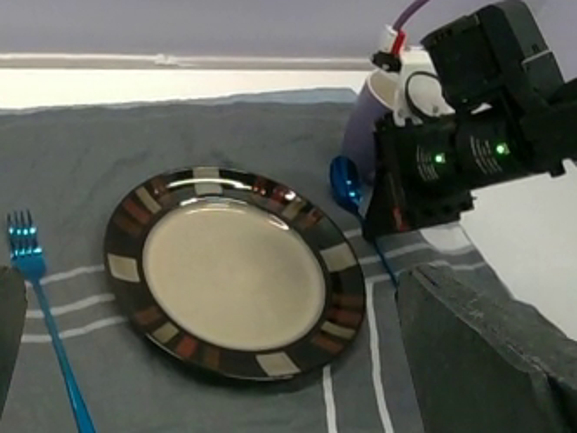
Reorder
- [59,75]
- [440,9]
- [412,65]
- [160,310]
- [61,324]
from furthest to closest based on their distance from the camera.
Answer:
[440,9] → [59,75] → [412,65] → [160,310] → [61,324]

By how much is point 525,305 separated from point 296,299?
0.801 ft

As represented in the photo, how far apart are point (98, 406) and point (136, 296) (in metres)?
0.091

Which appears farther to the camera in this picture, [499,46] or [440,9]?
[440,9]

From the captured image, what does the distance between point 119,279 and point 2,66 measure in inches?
12.12

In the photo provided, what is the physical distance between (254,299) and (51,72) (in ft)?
1.105

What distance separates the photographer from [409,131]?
55.0cm

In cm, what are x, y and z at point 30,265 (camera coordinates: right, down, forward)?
(-19.8, 3.7, 50.9)

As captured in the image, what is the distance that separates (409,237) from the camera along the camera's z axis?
0.678 m

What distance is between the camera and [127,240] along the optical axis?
21.57 inches

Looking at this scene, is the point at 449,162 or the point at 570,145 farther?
the point at 449,162

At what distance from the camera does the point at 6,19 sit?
2.187 ft

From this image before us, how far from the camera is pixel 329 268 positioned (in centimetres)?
60.6

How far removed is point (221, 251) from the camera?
585 millimetres

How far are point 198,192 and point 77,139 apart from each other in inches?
4.91

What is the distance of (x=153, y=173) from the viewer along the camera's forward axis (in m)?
0.624

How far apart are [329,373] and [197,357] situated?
0.366 feet

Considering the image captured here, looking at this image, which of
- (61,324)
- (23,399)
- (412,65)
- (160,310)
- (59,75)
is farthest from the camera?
(59,75)

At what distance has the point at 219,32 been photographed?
31.26 inches

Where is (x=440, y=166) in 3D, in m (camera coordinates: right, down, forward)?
(0.116, -0.039, 0.530)

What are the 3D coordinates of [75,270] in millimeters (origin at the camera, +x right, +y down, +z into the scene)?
(-167, 42, 521)

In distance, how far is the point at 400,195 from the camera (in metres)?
0.556

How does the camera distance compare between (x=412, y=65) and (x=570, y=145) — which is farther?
(x=412, y=65)
